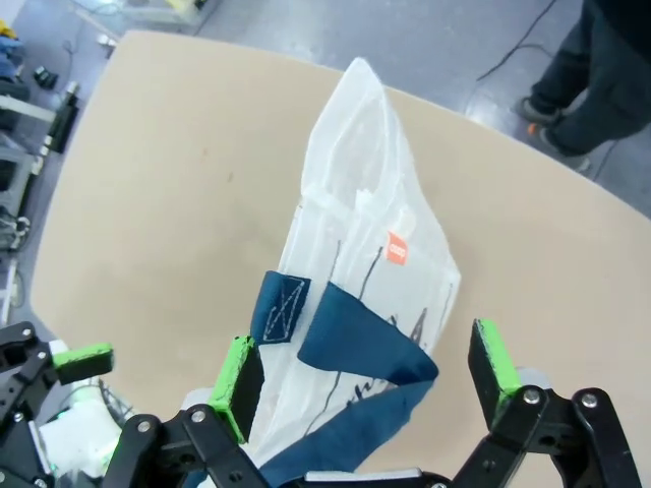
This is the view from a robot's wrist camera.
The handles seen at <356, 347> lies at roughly 8 inches from the camera.
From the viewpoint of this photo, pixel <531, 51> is 47 inches away.
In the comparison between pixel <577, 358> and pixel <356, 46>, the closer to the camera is pixel <577, 358>.
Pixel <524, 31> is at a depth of 47 inches.
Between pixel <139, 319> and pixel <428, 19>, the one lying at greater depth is pixel <428, 19>.
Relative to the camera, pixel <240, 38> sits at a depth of 57 inches.
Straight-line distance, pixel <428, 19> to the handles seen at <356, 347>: 61 inches.
